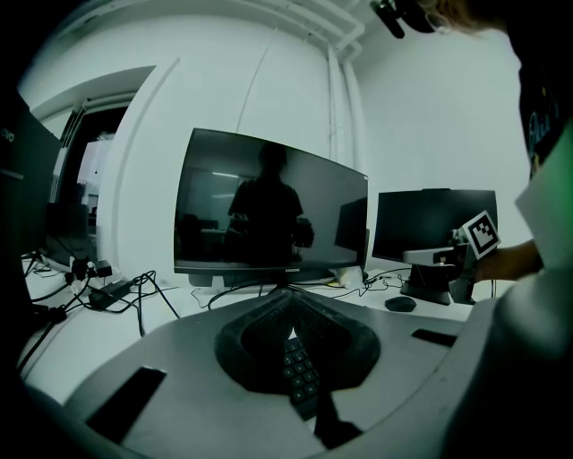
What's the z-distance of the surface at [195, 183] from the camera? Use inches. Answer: 10.7 in.
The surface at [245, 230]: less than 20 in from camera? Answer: Yes.
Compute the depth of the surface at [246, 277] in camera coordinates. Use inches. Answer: 17.0 in.
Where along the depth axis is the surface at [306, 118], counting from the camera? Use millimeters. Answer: 649 mm.
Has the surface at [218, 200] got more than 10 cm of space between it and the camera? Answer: Yes.
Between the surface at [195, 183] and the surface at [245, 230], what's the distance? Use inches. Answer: 6.6 in.
